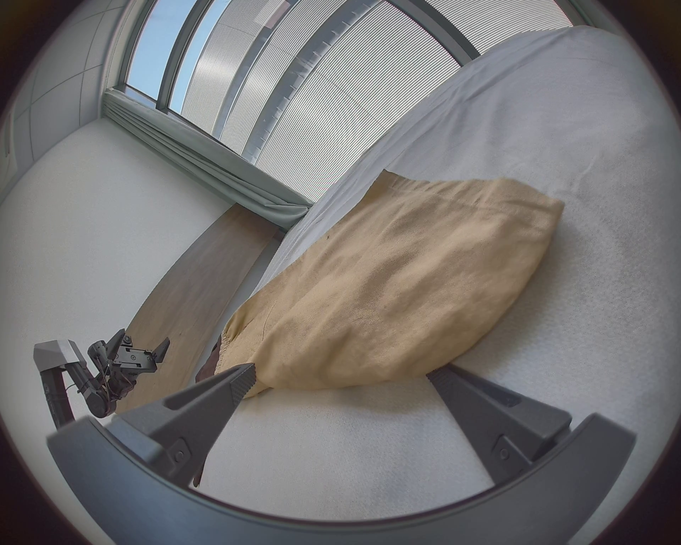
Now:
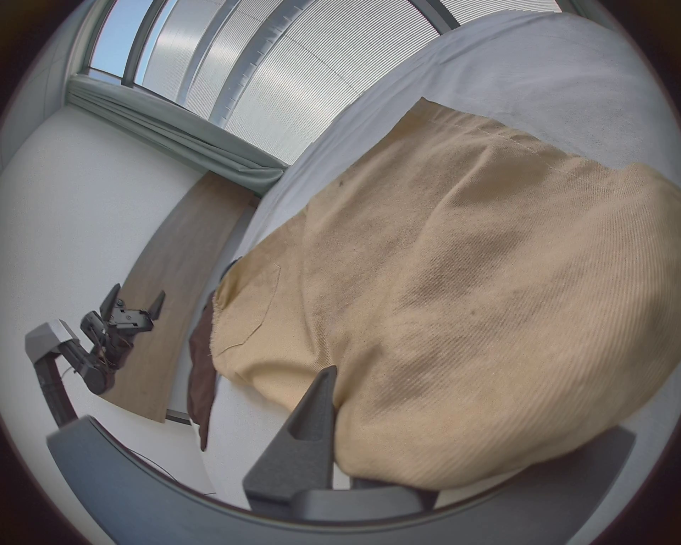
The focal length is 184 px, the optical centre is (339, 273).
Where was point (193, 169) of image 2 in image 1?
[221, 199]
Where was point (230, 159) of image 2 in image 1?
[257, 193]
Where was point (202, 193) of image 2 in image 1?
[228, 224]
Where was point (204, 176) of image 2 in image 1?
[232, 208]
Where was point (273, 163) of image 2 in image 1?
[298, 200]
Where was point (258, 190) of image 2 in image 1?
[283, 225]
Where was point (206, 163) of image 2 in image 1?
[234, 195]
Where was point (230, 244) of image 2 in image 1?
[250, 277]
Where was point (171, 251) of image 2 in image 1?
[193, 279]
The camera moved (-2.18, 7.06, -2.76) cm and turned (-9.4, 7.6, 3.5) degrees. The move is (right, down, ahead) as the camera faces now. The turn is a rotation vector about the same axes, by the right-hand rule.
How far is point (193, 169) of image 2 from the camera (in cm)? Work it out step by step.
Same point in image 1: (221, 199)
Lens distortion: too large to triangulate
Estimated depth ~ 98.0 cm
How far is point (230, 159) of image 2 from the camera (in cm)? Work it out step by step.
Same point in image 1: (257, 193)
Lens distortion: too large to triangulate
Estimated depth ~ 97.0 cm
